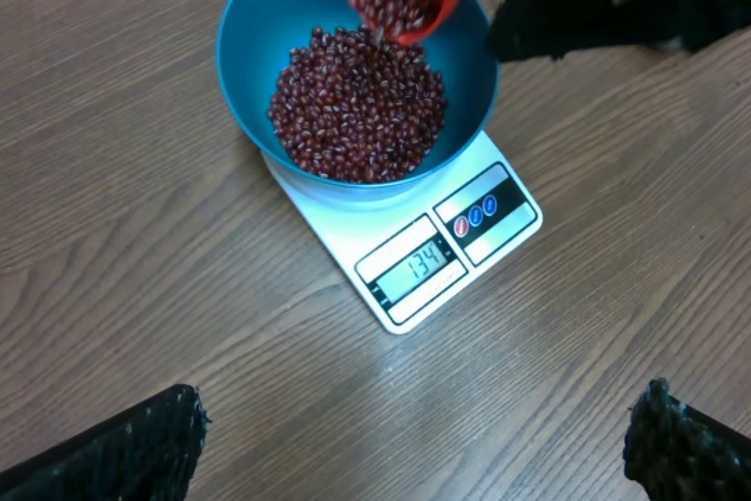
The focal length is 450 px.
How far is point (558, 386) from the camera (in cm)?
34.7
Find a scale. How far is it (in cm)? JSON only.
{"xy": [417, 241], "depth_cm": 33.4}
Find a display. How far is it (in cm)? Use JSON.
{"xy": [409, 273], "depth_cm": 33.0}
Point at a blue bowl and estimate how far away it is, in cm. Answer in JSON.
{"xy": [266, 27], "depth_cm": 29.2}
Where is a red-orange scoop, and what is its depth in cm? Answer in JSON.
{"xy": [409, 36], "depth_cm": 23.5}
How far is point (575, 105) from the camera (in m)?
0.397
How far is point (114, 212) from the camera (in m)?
0.327
